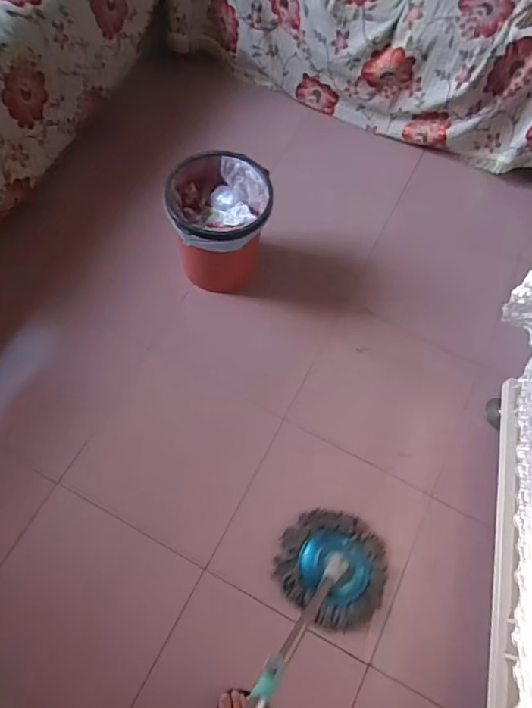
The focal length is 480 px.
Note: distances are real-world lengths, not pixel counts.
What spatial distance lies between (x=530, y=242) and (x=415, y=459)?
76.3cm

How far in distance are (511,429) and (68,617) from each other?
45.50 inches

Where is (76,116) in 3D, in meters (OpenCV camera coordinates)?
(-0.607, -0.756, 1.548)

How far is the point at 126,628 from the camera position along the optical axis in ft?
3.762

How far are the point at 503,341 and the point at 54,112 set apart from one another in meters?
1.471

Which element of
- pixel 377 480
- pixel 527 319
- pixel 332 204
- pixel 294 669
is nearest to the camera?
pixel 294 669

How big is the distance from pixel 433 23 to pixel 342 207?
1.726 feet

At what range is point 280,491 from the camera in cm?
123.2

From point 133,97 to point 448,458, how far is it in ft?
5.317

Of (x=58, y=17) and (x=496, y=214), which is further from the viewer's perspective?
(x=496, y=214)

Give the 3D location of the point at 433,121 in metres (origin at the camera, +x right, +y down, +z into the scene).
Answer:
(0.534, -0.743, 1.629)

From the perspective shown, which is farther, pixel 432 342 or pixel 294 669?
pixel 432 342

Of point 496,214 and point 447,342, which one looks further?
point 496,214

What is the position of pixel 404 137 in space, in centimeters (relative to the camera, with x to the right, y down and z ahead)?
(46.7, -73.5, 172.3)

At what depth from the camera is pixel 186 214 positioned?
47.33 inches

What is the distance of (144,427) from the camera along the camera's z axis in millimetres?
1249

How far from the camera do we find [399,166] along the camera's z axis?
171.3cm

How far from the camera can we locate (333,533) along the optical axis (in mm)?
1126

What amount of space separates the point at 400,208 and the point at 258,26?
761 mm

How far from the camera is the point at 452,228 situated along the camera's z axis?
1.598 metres

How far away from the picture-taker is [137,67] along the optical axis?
1.768 meters

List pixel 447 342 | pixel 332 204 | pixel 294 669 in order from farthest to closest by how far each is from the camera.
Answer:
pixel 332 204, pixel 447 342, pixel 294 669

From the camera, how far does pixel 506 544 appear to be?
105.4 centimetres
